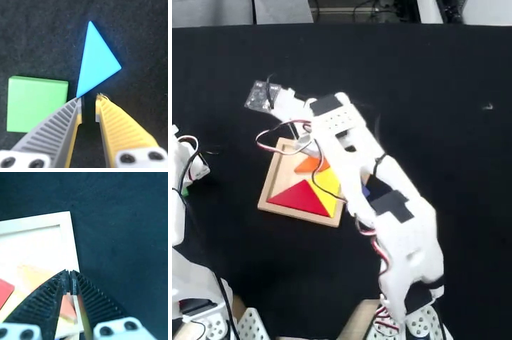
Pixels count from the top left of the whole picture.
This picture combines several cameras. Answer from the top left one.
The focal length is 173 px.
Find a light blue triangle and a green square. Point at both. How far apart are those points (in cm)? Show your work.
Light blue triangle: at (98, 61), depth ≈ 10.6 cm
Green square: at (36, 104), depth ≈ 10.9 cm
Gap across the image ≈ 4.7 cm
Depth gap = 10.9 − 10.6 = 0.3 cm
Distance = √(gap across the image² + depth gap²) = √(4.7² + 0.3²) = 4.7 cm
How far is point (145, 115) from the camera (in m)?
0.126
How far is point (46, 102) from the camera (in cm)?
10.9
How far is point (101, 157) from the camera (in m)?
0.132
